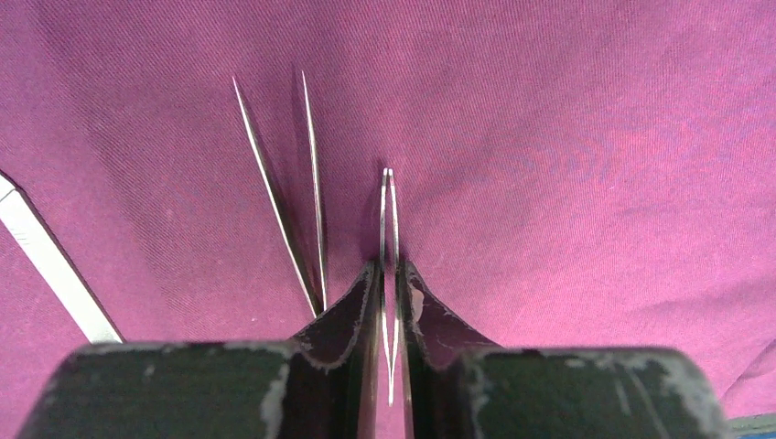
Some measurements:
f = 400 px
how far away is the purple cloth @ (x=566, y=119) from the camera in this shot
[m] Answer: 0.123 m
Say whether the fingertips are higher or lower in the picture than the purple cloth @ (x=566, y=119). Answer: Lower
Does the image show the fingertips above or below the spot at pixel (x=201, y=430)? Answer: Above
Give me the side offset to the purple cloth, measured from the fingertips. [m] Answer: Right 0.056 m
